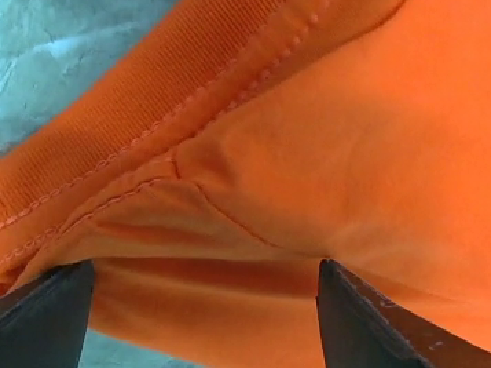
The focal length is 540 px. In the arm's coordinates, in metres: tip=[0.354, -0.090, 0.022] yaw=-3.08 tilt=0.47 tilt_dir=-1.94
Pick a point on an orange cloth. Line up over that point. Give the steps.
Orange cloth: pixel (407, 86)
Where the gripper would land: (200, 263)
Error right in the image: about 0.055 m
Error up in the image: about 0.049 m
Image right, in the arm's axes = (cos(yaw), sin(yaw)) = (cos(-3.08), sin(-3.08)) = (-0.998, -0.062)
Image up, in the arm's axes = (-sin(yaw), cos(yaw)) = (0.062, -0.998)
Move = error right * image right + error up * image up = 0.055 * (-0.998, -0.062) + 0.049 * (0.062, -0.998) = (-0.052, -0.052) m
Goal = tip + move = (0.354, -0.090) + (-0.052, -0.052) = (0.302, -0.142) m
Length of the move = sqrt((-0.052)^2 + (-0.052)^2) = 0.074 m
Lined up to begin with (within 0.02 m)? 0.074 >= 0.02, so no
